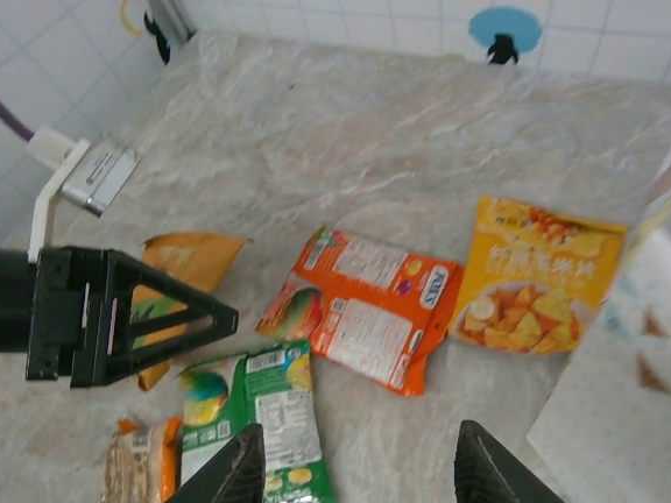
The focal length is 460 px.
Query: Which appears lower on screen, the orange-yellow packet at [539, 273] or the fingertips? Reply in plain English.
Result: The fingertips are lower in the frame.
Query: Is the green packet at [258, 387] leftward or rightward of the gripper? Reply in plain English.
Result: Left, as far as I can tell.
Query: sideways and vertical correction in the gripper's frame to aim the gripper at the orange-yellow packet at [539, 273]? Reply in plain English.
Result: The gripper should go 16.0 centimetres right and 9.7 centimetres down.
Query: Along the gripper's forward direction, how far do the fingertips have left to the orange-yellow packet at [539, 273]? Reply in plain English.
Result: 29.4 centimetres forward.
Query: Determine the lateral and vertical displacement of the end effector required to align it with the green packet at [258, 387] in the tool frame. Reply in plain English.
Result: The sideways and vertical offset from the gripper's axis to the green packet at [258, 387] is 8.5 centimetres left and 18.1 centimetres down.
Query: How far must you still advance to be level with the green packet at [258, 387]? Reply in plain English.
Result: 24.0 centimetres more.
